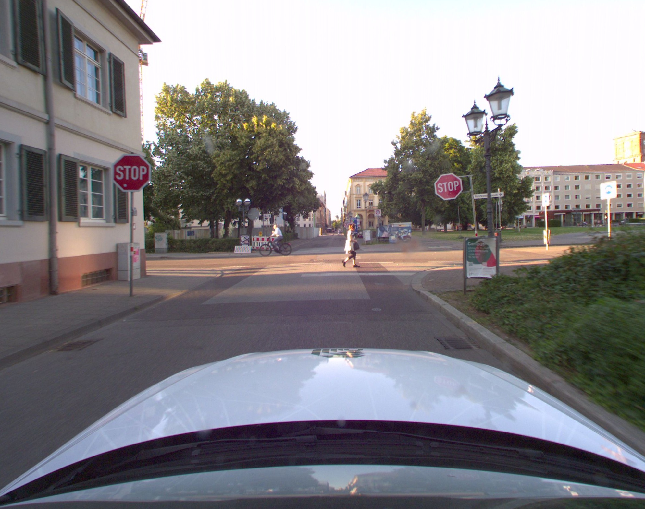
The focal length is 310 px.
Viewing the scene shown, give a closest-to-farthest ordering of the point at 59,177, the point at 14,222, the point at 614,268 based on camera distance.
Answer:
the point at 614,268 < the point at 14,222 < the point at 59,177

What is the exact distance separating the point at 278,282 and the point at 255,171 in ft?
69.5

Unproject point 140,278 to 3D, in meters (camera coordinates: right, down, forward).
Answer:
(-5.89, 0.72, 10.56)

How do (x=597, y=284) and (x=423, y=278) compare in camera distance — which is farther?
(x=423, y=278)

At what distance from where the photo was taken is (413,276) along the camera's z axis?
1001 cm

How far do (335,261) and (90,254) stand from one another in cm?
876

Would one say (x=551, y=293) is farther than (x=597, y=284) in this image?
Yes

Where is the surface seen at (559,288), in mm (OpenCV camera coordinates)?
(3564, 500, 4645)

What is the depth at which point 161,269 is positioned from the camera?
46.0ft

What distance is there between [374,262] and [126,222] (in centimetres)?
922

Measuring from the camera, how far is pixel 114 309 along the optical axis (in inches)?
257

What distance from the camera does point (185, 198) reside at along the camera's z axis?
2834cm

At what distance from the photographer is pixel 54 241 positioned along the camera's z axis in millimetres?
7614

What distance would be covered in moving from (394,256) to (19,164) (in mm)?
13336

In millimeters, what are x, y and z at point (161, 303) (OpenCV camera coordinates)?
(-3701, 1100, 7530)

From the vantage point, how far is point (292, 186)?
24725 millimetres

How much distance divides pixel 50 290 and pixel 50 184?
96.7 inches

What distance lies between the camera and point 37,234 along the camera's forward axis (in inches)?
287

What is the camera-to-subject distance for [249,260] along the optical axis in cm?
1637

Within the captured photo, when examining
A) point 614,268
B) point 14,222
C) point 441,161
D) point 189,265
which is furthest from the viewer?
point 441,161

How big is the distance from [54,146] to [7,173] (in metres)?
1.15

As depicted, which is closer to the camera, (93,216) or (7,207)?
(7,207)

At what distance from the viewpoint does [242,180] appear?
2482cm
